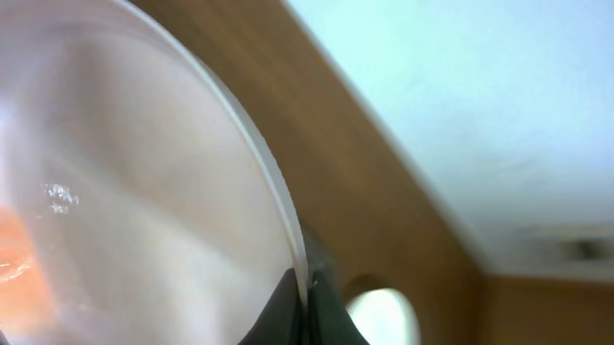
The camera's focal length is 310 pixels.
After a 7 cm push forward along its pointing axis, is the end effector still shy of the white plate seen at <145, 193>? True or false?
false

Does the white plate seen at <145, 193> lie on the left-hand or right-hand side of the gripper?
To line up with the white plate seen at <145, 193>, the gripper must shift left.

